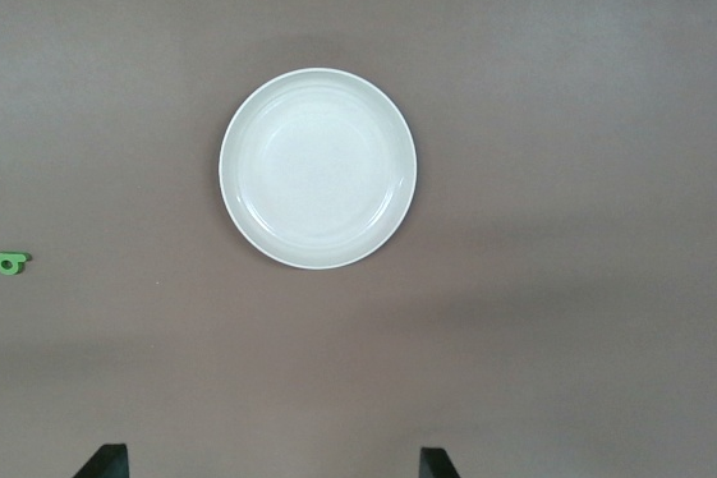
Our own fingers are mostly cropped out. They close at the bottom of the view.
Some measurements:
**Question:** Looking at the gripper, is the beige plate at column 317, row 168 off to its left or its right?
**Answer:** right

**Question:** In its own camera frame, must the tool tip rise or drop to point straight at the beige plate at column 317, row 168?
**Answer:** up

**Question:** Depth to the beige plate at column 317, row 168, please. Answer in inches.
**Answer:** approx. 20.1 in

